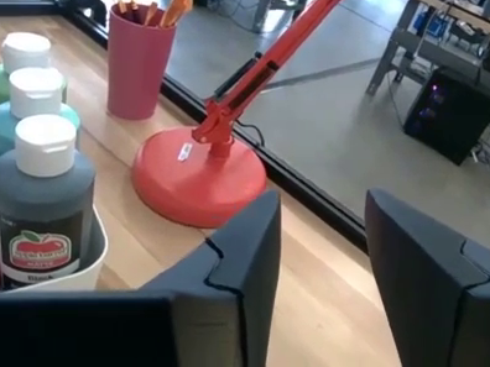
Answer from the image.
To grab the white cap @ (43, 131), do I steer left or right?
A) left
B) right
A) left
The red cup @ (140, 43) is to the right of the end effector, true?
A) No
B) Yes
A) No
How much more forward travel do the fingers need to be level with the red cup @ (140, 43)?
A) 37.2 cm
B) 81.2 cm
A) 37.2 cm
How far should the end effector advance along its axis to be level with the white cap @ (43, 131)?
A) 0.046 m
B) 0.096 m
B) 0.096 m
